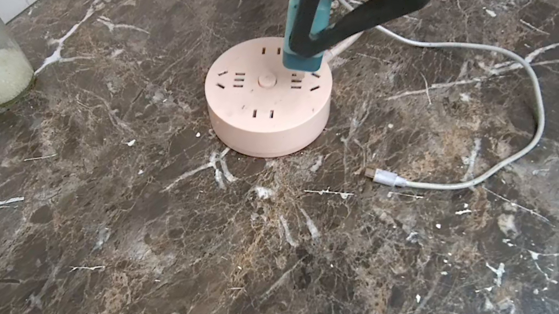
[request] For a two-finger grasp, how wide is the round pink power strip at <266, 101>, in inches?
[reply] approx. 3.7 inches
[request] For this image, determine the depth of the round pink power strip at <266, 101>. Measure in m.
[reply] approx. 0.279 metres
